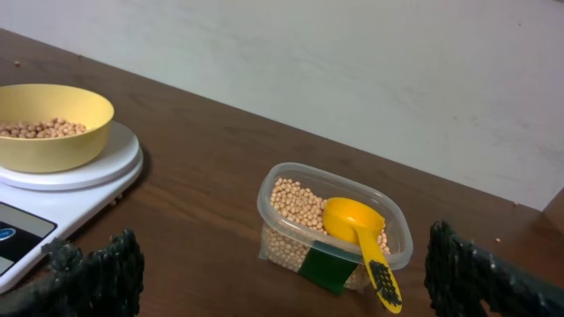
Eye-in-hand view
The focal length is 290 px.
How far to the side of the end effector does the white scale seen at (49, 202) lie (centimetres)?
21.4 centimetres to the left or so.
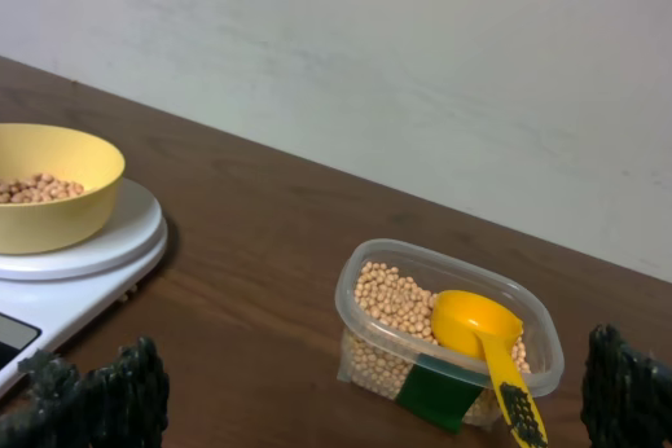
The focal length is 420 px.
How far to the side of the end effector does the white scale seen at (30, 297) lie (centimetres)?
21.4 centimetres to the left or so.
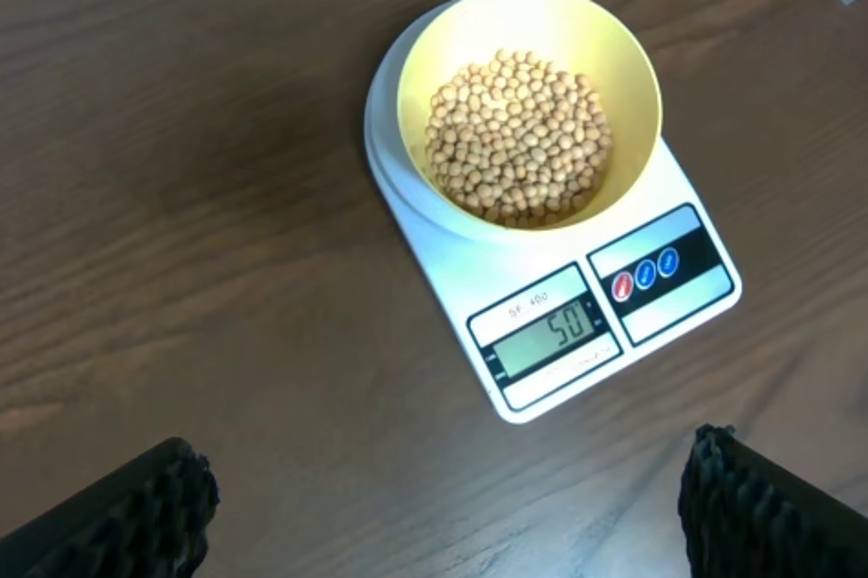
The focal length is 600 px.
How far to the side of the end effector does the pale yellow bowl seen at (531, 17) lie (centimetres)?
4.0 centimetres to the right or so.
